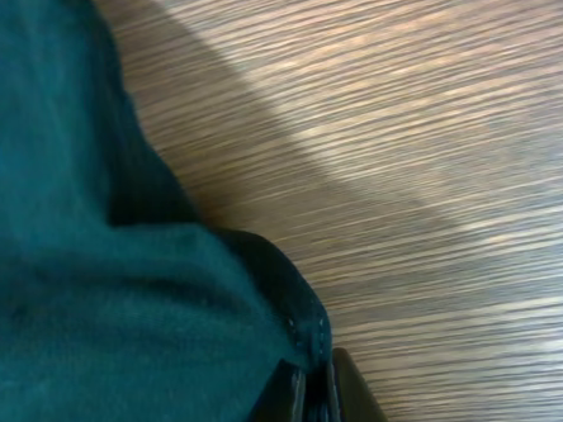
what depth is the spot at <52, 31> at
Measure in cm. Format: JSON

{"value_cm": 17.9}

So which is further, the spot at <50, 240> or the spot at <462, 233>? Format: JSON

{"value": "spot at <50, 240>"}

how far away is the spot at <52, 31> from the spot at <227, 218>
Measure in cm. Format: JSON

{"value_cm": 11.0}

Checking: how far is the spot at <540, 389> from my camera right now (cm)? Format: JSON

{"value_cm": 11.8}

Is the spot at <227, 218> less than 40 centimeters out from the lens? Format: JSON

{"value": true}

